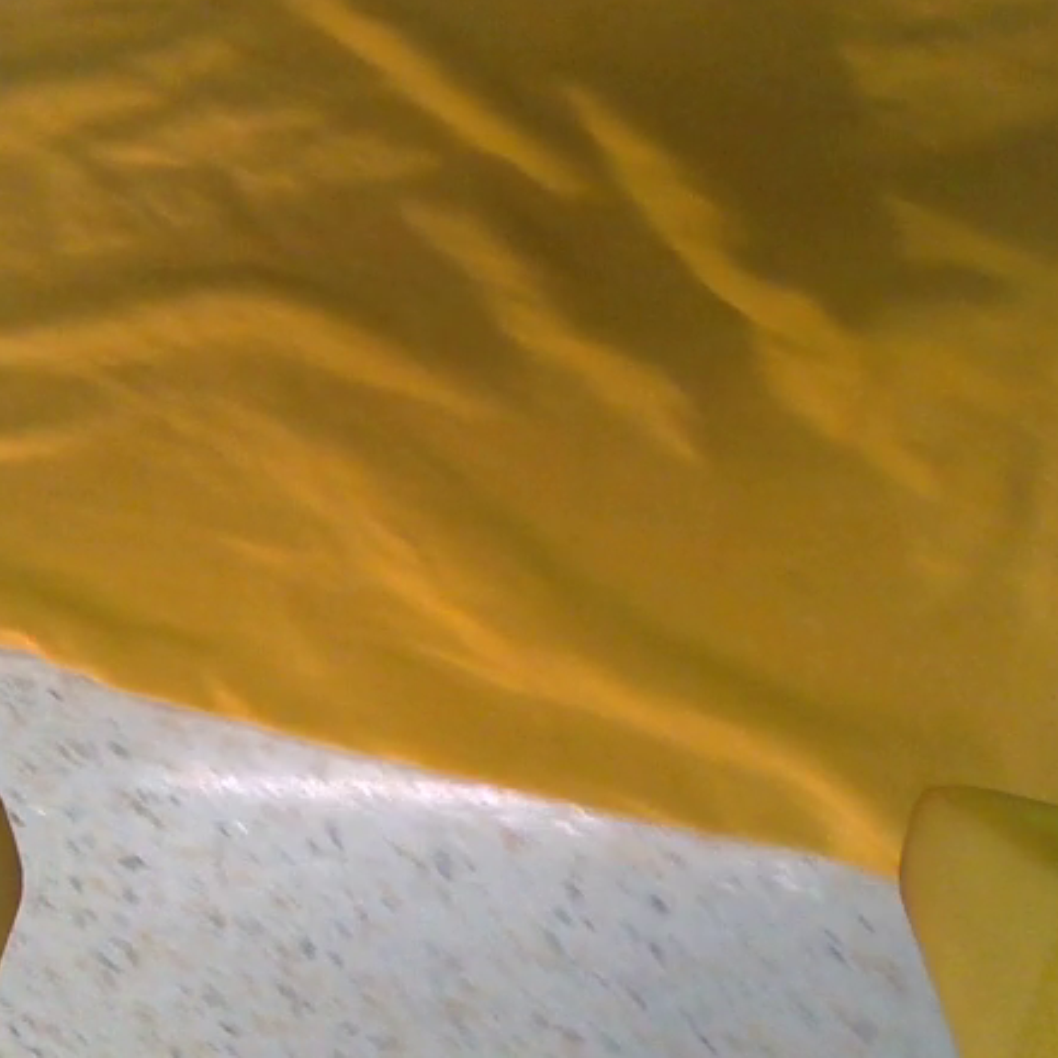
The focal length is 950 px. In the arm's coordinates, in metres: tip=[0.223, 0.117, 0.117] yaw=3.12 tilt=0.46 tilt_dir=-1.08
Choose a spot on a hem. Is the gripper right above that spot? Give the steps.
Hem: at (453, 763)
Going straight down, the gripper lands at: (574, 627)
Gap right in the picture: about -0.026 m
Gap up in the picture: about -0.032 m
Picture right, in the arm's axes = (cos(yaw), sin(yaw)) = (cos(3.12), sin(3.12)) = (-1.000, 0.022)
Picture up, in the arm's axes = (-sin(yaw), cos(yaw)) = (-0.022, -1.000)
Move = gap right * picture right + gap up * picture up = -0.026 * (-1.000, 0.022) + (-0.032) * (-0.022, -1.000) = (0.027, 0.031) m
Target = tip + move = (0.223, 0.117) + (0.027, 0.031) = (0.250, 0.148) m
Length of the move = sqrt(0.027^2 + 0.031^2) = 0.041 m
Lined up (within 0.02 m)? 0.041 >= 0.02, so no
